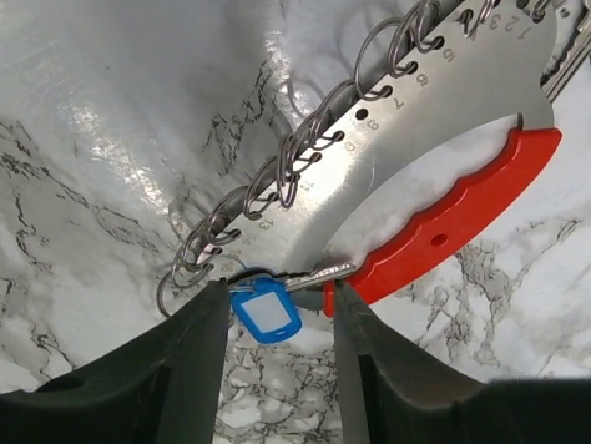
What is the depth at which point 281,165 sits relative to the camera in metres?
0.161

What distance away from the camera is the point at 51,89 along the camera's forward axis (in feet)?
0.429

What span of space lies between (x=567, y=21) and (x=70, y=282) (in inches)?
7.42

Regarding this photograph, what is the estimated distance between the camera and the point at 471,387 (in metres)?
0.072

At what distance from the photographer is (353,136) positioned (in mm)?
158

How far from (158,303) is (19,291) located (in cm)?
4.9

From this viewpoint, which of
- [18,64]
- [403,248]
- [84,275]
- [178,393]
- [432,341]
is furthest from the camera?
[432,341]

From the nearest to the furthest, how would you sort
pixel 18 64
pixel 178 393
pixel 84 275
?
pixel 178 393 < pixel 18 64 < pixel 84 275

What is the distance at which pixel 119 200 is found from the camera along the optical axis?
159 mm

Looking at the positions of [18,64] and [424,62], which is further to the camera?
[424,62]

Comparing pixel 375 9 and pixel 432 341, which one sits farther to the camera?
pixel 432 341

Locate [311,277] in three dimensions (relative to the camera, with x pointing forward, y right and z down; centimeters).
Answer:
(19.7, 0.6, 2.2)

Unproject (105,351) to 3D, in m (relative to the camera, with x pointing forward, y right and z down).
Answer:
(0.206, -0.081, 0.055)

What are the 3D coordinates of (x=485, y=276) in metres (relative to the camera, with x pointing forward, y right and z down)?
(0.232, 0.091, 0.026)

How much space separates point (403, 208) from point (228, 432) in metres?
0.172

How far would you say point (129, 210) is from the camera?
162mm

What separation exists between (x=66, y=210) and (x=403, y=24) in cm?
11.8

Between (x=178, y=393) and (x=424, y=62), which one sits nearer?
(x=178, y=393)

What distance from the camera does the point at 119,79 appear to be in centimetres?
13.3

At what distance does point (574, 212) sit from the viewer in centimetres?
21.6

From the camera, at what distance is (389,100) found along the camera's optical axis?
0.152 m

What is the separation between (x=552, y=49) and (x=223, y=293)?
127 millimetres
